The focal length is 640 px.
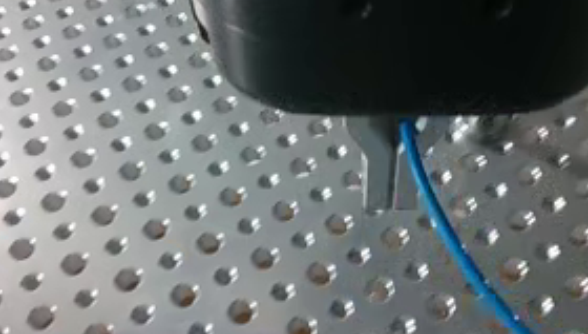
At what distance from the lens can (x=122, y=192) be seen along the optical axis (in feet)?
0.777

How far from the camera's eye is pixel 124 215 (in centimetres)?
23.1

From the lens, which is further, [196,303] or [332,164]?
[332,164]

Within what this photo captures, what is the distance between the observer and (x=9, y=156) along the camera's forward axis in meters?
0.250

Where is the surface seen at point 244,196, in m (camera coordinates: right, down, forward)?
(-0.018, 0.011, 0.232)

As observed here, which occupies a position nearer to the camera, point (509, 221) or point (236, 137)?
point (509, 221)

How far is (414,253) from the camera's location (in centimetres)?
21.3

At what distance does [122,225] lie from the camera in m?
0.228

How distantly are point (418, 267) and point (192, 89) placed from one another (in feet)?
0.390

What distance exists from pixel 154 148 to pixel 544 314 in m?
0.152

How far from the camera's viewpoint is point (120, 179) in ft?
0.789

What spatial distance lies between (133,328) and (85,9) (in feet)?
0.519

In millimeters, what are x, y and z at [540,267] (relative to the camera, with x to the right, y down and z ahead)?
(82, 33, 206)

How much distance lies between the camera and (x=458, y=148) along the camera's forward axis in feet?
0.779

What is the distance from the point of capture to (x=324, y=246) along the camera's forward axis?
217mm

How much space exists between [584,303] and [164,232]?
14.2 cm

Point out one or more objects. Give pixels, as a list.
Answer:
- blue cable [458, 259]

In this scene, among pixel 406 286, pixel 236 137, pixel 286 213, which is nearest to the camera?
pixel 406 286
